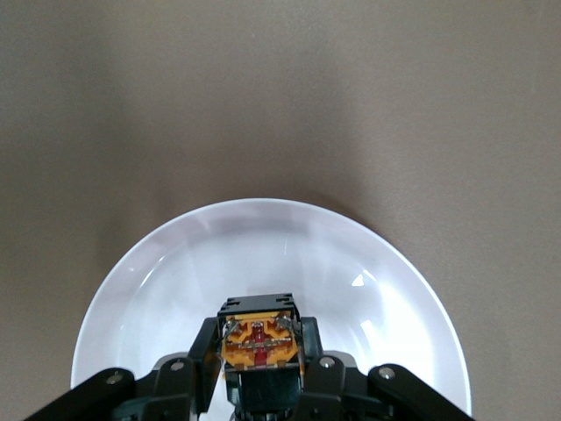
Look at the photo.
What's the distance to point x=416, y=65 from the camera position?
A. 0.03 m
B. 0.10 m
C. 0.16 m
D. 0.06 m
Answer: C
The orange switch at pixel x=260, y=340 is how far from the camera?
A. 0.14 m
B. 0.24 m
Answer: A
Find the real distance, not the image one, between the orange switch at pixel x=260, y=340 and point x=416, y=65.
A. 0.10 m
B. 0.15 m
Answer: B
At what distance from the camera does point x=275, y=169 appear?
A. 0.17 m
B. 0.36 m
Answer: A
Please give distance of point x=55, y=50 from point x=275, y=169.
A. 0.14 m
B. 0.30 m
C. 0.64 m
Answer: A
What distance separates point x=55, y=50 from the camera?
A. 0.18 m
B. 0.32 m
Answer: A
